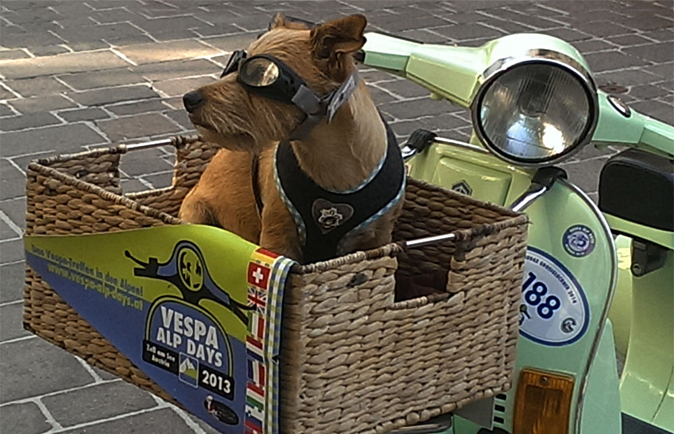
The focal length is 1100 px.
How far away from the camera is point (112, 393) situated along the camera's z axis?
3.03 metres

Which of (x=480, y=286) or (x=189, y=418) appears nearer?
(x=480, y=286)

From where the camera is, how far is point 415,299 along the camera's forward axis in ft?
5.10

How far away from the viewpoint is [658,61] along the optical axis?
6160 mm

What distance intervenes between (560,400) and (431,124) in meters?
3.20

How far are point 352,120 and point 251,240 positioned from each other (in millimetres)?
430

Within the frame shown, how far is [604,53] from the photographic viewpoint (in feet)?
20.4

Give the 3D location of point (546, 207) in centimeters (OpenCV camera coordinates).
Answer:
(37, -2, 192)

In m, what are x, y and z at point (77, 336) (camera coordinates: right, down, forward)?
(-0.41, 0.19, 1.72)

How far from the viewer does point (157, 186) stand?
4.21 metres

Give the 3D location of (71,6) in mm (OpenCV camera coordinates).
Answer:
(-1649, -1312, 6848)

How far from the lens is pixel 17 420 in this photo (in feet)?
9.41

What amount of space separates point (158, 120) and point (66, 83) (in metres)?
0.72

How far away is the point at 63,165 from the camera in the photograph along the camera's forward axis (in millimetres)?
1847

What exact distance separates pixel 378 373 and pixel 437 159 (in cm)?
71

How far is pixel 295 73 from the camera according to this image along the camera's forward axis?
152cm

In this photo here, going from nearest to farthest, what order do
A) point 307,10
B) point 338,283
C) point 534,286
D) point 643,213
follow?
point 338,283 → point 534,286 → point 643,213 → point 307,10

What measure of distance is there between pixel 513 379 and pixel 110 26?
4988 mm

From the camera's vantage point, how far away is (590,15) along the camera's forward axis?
709cm

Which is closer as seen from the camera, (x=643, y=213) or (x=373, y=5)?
(x=643, y=213)

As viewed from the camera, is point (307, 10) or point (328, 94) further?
point (307, 10)

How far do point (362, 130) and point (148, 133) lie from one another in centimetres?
312

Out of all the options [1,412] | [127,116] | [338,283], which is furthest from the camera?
[127,116]
